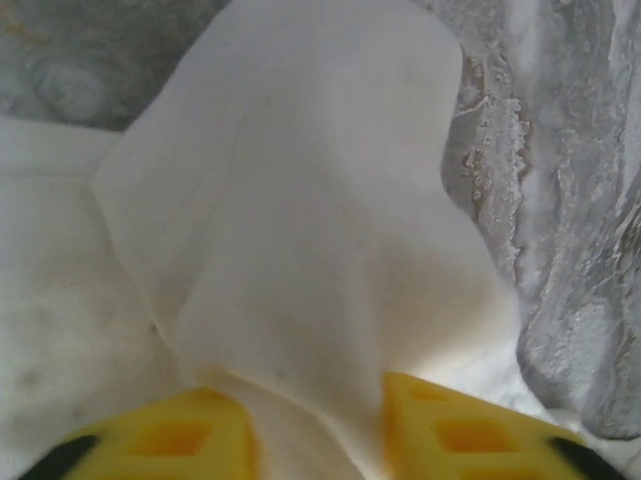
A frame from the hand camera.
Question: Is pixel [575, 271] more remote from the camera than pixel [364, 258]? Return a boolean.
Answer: true

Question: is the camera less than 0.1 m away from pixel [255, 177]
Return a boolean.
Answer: true

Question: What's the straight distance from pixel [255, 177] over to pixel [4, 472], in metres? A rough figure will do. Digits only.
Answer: 0.10

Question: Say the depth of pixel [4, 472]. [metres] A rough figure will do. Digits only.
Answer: 0.10

